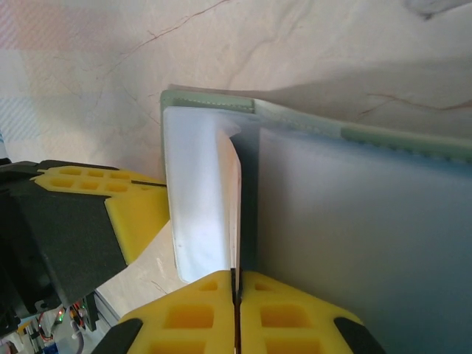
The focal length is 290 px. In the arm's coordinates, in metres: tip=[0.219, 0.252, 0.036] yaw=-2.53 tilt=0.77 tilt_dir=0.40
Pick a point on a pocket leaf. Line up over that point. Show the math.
Pocket leaf: at (200, 200)
Going straight down, the gripper lands at: (280, 256)
Gap right in the picture: about -0.043 m
Gap up in the picture: about 0.012 m
Picture right, in the arm's axes = (cos(yaw), sin(yaw)) = (cos(-2.53), sin(-2.53)) = (-0.819, -0.574)
Picture up, in the arm's axes = (-sin(yaw), cos(yaw)) = (0.574, -0.819)
Move = gap right * picture right + gap up * picture up = -0.043 * (-0.819, -0.574) + 0.012 * (0.574, -0.819) = (0.042, 0.015) m
Goal = tip + move = (0.219, 0.252) + (0.042, 0.015) = (0.261, 0.267) m
Length of the move = sqrt(0.042^2 + 0.015^2) = 0.045 m
Lined up before moving (within 0.02 m)? 0.045 >= 0.02, so no
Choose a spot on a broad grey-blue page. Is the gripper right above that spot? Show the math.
Broad grey-blue page: at (354, 251)
Going straight down, the gripper lands at: (280, 256)
Gap right in the picture: about 0.028 m
Gap up in the picture: about 0.013 m
Picture right, in the arm's axes = (cos(yaw), sin(yaw)) = (cos(-2.53), sin(-2.53)) = (-0.819, -0.574)
Picture up, in the arm's axes = (-sin(yaw), cos(yaw)) = (0.574, -0.819)
Move = gap right * picture right + gap up * picture up = 0.028 * (-0.819, -0.574) + 0.013 * (0.574, -0.819) = (-0.015, -0.027) m
Goal = tip + move = (0.219, 0.252) + (-0.015, -0.027) = (0.204, 0.225) m
Length of the move = sqrt((-0.015)^2 + (-0.027)^2) = 0.031 m
Lined up (within 0.02 m)? 0.031 >= 0.02, so no
